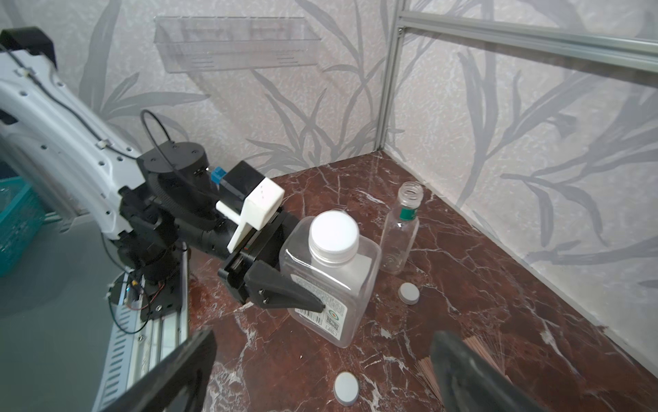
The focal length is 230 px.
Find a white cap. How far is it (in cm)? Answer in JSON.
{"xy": [333, 232], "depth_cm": 17.7}
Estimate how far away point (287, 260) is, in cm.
19.8
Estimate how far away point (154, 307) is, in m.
0.456
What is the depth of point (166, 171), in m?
0.226
